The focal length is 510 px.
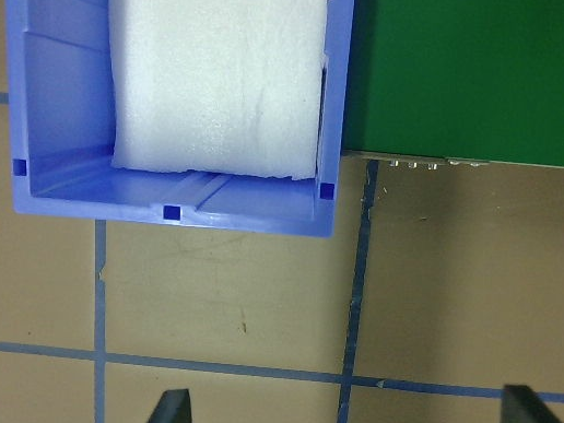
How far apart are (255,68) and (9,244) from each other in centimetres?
28.3

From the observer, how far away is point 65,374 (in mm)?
504

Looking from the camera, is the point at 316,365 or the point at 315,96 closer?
the point at 315,96

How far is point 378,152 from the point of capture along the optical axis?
366 millimetres

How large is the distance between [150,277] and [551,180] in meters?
0.371

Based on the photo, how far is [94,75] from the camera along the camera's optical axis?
0.391 meters

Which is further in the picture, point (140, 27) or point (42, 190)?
point (140, 27)

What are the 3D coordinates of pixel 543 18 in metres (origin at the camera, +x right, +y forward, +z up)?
(0.180, 0.342, 0.133)

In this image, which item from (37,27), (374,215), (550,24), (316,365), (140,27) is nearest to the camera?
(37,27)

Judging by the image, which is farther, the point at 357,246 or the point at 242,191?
the point at 357,246

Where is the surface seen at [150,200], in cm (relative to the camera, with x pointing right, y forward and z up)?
(-8.5, 33.2, 0.7)

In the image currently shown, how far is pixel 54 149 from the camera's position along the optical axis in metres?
0.346

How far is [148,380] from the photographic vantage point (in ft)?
1.639

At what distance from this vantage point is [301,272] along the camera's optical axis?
0.466 meters

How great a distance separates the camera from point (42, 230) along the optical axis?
1.556 feet

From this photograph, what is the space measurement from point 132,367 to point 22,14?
1.088ft

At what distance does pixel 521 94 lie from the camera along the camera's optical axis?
35.2cm

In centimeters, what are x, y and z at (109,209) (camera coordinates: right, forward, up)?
(-10.7, 32.0, 0.1)

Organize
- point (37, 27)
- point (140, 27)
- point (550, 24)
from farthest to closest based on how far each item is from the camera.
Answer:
1. point (140, 27)
2. point (550, 24)
3. point (37, 27)

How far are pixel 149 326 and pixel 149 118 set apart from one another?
200mm

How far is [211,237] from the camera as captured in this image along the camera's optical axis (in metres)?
0.465

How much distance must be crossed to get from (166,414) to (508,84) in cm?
32.4
